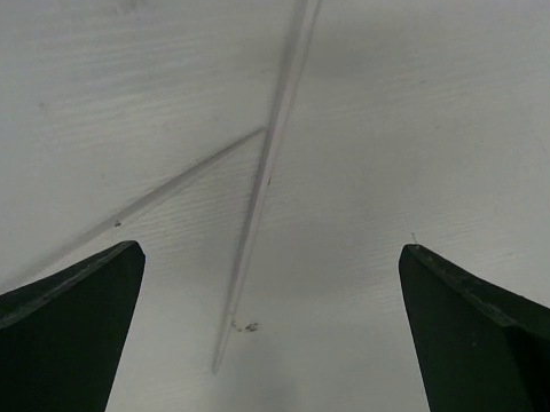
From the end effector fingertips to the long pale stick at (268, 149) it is 9cm.
